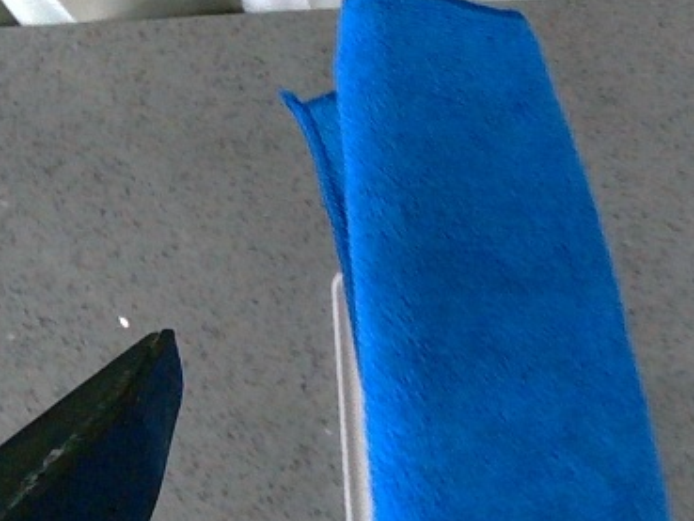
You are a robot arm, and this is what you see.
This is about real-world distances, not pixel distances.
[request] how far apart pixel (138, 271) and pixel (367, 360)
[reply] It's about 21.0 centimetres.
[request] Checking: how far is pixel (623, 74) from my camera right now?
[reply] It's 42.4 centimetres away.
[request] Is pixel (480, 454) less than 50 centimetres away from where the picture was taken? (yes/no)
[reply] Yes.
